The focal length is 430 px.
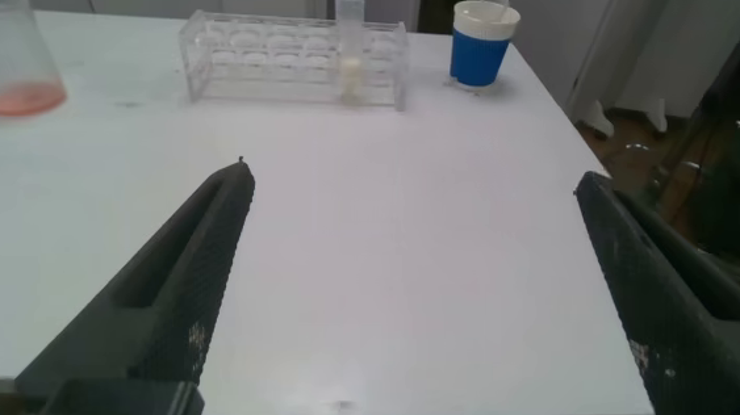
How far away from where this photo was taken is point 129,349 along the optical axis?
67mm

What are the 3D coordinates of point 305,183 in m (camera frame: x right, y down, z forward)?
(-0.056, -0.022, 0.379)

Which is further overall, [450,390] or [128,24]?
[128,24]

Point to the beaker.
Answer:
(4,50)

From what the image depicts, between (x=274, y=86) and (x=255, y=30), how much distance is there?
0.199 ft

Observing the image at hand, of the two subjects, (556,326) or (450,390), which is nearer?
(450,390)

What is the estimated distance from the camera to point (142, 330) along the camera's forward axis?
0.07 metres

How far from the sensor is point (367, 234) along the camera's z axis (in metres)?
0.34

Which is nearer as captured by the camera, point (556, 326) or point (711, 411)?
point (711, 411)

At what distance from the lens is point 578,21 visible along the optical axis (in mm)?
1444

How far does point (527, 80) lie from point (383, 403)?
1.546 ft

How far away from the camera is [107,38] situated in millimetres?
574

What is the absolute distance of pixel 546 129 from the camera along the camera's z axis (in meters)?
0.47

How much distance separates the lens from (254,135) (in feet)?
1.40

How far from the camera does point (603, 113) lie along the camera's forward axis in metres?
1.85

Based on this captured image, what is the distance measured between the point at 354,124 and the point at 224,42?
16.0cm

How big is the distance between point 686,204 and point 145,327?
1774 mm

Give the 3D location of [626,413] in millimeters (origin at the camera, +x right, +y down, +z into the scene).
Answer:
(151, 121, 246)
